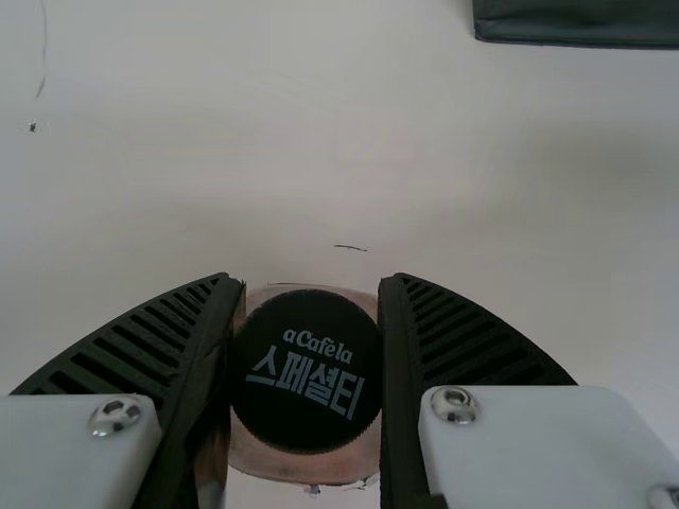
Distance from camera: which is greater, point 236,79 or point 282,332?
point 236,79

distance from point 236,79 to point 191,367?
roughly 0.299 m

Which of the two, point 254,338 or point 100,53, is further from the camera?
point 100,53

